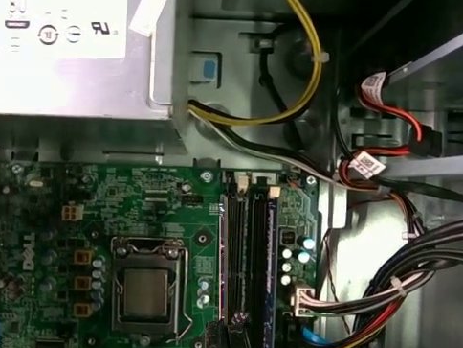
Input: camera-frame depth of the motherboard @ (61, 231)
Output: 25.6 centimeters
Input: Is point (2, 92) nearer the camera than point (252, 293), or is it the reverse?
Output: point (2, 92)
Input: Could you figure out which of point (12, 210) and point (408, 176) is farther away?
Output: point (12, 210)
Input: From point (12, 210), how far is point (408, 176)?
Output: 24.6 centimeters
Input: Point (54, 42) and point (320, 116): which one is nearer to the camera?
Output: point (54, 42)
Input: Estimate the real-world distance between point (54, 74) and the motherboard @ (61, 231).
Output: 16.6 centimeters
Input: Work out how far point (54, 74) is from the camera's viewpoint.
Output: 12.0 centimeters
